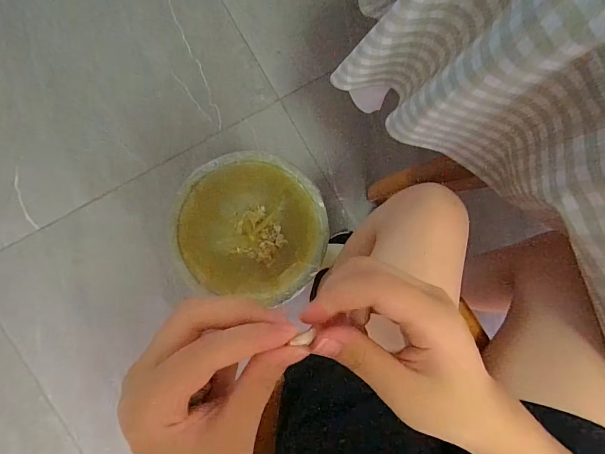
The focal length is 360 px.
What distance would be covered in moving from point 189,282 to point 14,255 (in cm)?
54.1

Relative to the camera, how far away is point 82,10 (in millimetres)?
863

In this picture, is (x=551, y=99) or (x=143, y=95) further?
(x=143, y=95)

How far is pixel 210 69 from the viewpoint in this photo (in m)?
0.892

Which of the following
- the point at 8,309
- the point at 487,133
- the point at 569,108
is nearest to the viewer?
the point at 569,108

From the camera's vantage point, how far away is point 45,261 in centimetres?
85.4

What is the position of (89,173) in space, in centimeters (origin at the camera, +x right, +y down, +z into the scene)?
(-51.0, -12.8, 86.5)

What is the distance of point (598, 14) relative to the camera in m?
0.218

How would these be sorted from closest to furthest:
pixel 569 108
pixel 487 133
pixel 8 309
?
pixel 569 108
pixel 487 133
pixel 8 309

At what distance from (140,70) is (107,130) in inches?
6.57

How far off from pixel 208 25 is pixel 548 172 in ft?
2.818

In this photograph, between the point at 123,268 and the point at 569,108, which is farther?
the point at 123,268

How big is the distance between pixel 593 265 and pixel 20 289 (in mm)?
1058

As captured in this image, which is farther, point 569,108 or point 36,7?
point 36,7

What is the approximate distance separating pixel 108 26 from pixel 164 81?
0.183 m

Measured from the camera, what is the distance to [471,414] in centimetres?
19.1

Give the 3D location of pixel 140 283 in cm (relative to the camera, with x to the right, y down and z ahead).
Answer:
(-39.5, 13.9, 88.4)

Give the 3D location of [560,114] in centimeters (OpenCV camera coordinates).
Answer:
(21.0, -9.1, 29.4)

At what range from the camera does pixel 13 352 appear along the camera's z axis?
0.834 metres

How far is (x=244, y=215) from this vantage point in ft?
2.790

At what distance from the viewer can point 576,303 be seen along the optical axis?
1.392ft

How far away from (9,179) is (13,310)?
30.5 cm

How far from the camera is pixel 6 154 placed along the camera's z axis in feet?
2.812
